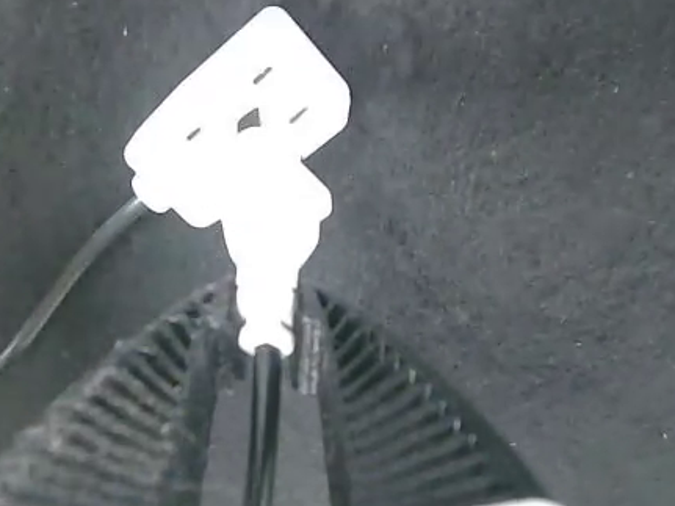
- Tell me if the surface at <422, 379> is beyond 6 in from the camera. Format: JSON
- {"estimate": false}
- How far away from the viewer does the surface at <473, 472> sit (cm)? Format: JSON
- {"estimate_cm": 8.9}
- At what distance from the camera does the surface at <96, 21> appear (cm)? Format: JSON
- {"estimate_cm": 16.5}
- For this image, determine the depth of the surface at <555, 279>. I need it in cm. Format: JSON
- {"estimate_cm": 19.7}
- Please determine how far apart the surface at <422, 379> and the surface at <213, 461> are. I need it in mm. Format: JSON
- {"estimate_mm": 149}
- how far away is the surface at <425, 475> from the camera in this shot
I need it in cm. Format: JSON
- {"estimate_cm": 8.8}
